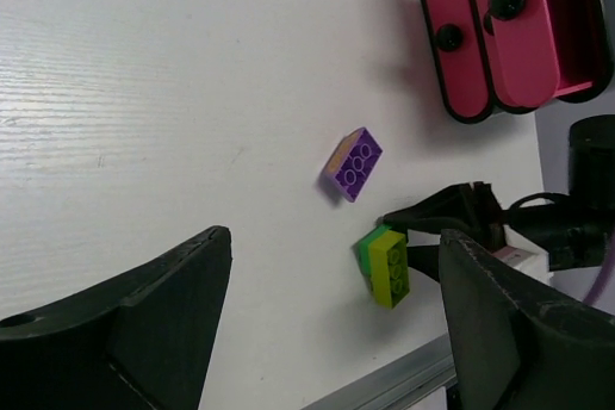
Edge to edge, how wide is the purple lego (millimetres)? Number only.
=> 38
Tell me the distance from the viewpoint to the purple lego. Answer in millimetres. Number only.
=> 407
